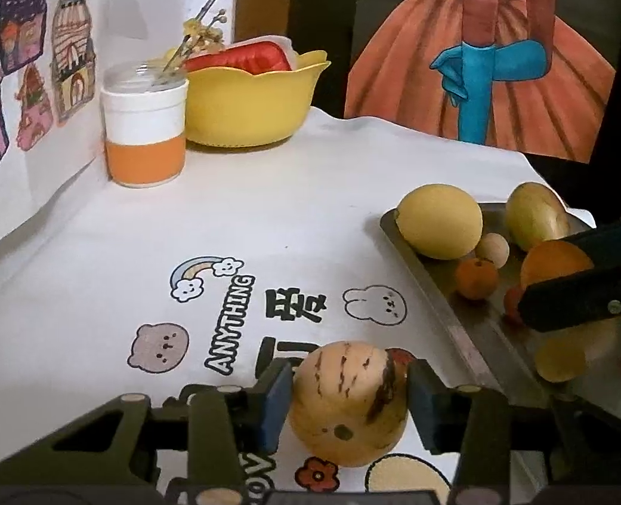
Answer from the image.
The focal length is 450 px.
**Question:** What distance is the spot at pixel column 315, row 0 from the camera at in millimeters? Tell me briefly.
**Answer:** Around 732 mm.

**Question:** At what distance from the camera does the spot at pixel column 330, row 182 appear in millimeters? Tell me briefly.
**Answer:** Approximately 428 mm.

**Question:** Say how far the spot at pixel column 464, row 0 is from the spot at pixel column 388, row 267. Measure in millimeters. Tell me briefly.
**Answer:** It comes to 683 mm.

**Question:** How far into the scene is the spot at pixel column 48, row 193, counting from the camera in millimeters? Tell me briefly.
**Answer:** It's about 290 mm away.

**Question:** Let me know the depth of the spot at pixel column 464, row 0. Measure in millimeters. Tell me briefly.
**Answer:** 714 mm from the camera.

